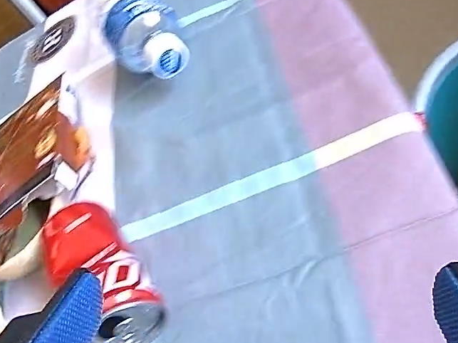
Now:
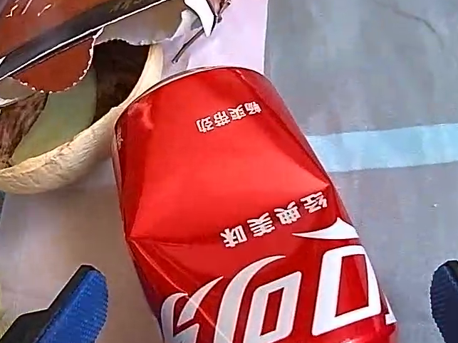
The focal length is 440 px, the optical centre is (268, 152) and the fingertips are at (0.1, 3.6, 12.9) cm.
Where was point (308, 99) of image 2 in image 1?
[132, 203]
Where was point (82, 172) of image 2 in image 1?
[36, 262]
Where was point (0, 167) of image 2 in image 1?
out of view
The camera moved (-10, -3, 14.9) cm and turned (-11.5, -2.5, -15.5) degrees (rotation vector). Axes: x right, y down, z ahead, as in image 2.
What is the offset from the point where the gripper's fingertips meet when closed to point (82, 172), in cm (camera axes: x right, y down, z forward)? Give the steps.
Same point in image 1: (36, 262)
Lens distortion: too large to triangulate
Depth by eye: about 14.1 cm
Right of the camera: about -6.4 cm
Down from the camera: about 0.7 cm
From the fingertips = (right, down, depth) - fingertips = (-6.4, 0.7, 14.1) - (0.1, 3.6, 12.9) = (-6.5, -2.9, 1.2) cm
Would closing now pinch that exact spot? no
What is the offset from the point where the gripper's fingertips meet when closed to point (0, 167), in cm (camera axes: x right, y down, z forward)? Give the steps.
Same point in image 1: out of view, so can't triangulate
Depth by eye: about 16.2 cm
Right of the camera: about -11.4 cm
Down from the camera: about 0.7 cm
From the fingertips = (right, down, depth) - fingertips = (-11.4, 0.7, 16.2) - (0.1, 3.6, 12.9) = (-11.5, -2.9, 3.3) cm
Would closing now pinch that exact spot? no
